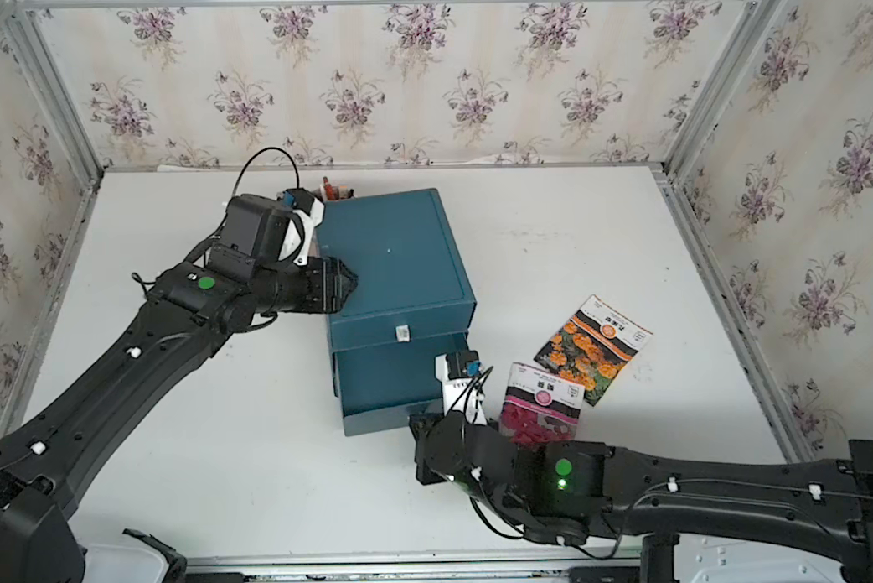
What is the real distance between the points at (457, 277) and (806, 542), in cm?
43.2
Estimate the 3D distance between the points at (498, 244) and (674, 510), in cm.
65.0
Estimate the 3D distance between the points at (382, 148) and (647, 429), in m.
0.680
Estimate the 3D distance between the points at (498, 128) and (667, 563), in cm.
78.7
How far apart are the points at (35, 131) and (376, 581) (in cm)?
90.1
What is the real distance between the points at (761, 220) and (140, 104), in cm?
111.9
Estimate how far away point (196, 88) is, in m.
1.124
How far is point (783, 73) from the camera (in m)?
0.976
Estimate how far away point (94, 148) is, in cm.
121.0
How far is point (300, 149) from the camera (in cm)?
123.6
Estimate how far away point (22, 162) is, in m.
1.038
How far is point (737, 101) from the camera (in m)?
1.090
